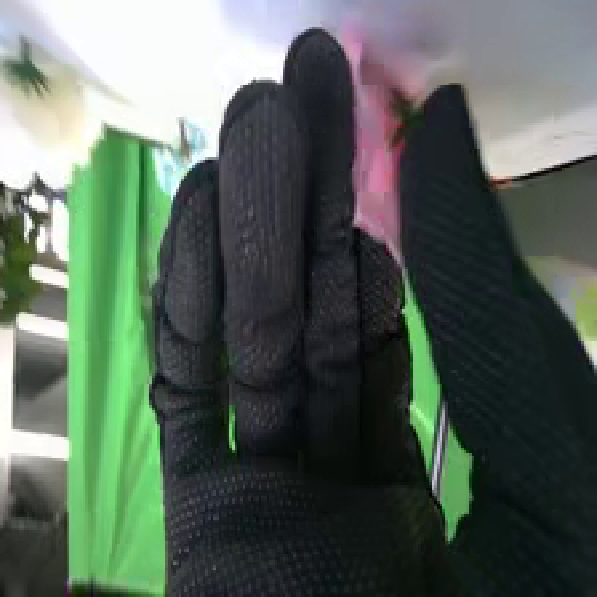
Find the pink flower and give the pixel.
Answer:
(377, 161)

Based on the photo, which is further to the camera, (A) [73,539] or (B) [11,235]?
(B) [11,235]

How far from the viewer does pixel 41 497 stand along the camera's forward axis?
294.4 cm

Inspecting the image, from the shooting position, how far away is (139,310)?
1.177 meters

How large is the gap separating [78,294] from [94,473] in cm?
41.8

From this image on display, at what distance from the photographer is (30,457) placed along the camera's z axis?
2996mm

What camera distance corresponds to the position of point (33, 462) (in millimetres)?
2982

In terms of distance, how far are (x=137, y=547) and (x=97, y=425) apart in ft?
1.067

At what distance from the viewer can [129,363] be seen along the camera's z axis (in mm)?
1180

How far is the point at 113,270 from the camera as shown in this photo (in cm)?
118.7

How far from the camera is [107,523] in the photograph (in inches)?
47.93

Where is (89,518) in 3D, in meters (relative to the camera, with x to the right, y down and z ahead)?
(-0.872, 0.513, 1.226)

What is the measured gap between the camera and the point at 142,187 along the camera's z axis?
1.171 meters

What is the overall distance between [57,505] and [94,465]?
2.407m

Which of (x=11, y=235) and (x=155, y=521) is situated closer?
(x=155, y=521)

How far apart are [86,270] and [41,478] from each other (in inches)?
107.70

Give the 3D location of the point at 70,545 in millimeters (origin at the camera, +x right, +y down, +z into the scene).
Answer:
(-951, 576, 1229)
